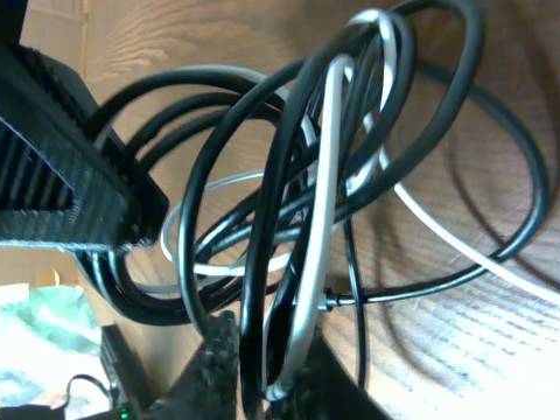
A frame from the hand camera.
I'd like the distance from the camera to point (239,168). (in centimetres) Point (239,168) appears at a camera distance of 27.8cm.
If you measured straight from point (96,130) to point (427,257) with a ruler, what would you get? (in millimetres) Taking depth into account, point (96,130) and point (427,257) are 132mm apart.
